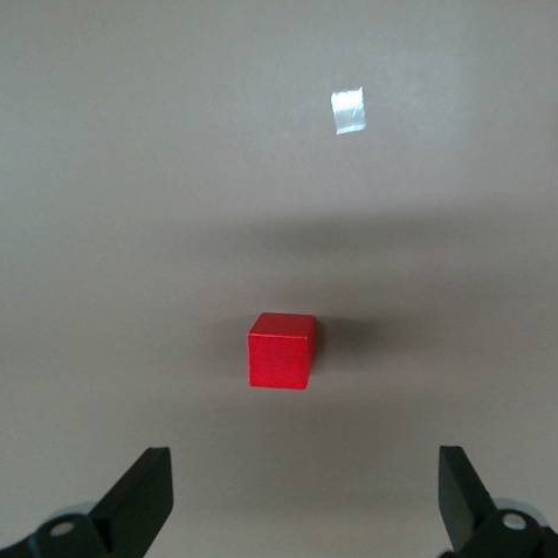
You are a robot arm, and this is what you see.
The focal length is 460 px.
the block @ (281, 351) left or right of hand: left
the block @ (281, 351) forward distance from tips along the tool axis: 20.4 centimeters
